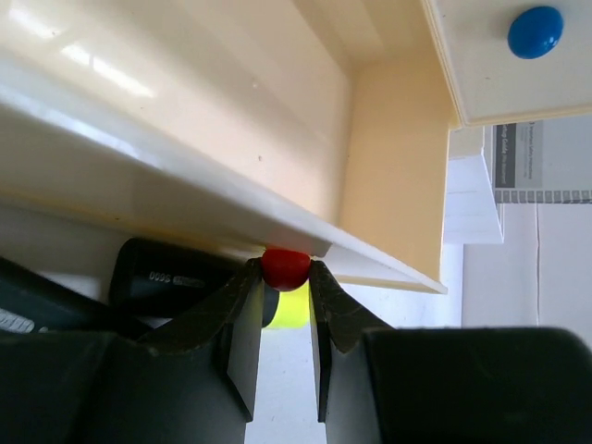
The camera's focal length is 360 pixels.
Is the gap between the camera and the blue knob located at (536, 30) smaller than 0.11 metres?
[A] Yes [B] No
B
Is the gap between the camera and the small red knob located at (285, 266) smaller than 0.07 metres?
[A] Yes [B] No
B
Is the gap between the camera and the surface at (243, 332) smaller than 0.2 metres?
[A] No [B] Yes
B
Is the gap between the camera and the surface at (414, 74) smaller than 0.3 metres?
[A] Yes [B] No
A
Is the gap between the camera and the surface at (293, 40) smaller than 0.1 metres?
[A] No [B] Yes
A
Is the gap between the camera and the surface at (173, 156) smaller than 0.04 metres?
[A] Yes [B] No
B
